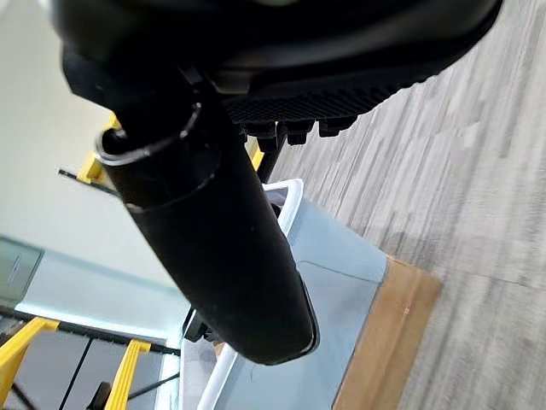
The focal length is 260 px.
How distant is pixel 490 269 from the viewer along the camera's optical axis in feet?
1.738

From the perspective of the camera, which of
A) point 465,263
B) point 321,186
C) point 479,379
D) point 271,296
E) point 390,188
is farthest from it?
point 321,186

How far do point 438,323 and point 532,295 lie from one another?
0.605 feet

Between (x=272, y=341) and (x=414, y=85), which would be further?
(x=414, y=85)

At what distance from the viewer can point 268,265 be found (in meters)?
0.069

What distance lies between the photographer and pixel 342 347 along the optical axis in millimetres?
533

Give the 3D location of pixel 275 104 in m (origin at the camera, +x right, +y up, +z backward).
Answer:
(0.001, 0.028, -0.067)

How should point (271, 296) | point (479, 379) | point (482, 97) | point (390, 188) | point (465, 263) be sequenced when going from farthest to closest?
point (390, 188) > point (482, 97) > point (465, 263) > point (479, 379) > point (271, 296)

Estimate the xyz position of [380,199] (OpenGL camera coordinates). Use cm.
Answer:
(38.9, 4.4, -92.0)

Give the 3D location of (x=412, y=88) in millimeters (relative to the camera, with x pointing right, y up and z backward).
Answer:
(567, 497, -1034)

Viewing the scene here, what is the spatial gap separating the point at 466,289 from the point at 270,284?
662mm

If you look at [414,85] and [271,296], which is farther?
[414,85]

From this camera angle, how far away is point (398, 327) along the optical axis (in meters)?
0.574

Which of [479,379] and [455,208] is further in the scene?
[455,208]

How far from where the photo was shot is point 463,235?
1.999 feet

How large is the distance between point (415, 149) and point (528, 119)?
30.4 cm

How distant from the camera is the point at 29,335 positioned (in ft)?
3.141

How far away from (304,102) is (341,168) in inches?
49.09

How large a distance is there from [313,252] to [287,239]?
63mm

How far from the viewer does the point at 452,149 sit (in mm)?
739

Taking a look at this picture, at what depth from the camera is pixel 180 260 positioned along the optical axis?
62 millimetres

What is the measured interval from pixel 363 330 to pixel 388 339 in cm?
6.8

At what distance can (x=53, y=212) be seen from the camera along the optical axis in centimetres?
215.4
